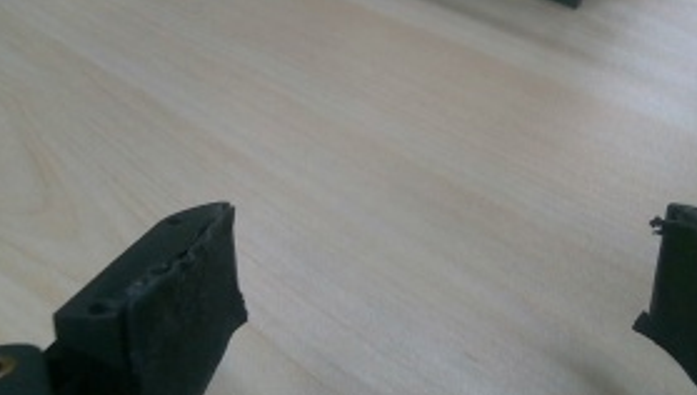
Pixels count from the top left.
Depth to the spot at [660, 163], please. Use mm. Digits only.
146
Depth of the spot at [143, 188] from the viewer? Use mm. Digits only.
158
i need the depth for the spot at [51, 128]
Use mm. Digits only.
178
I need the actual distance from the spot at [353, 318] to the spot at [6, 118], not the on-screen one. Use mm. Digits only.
136
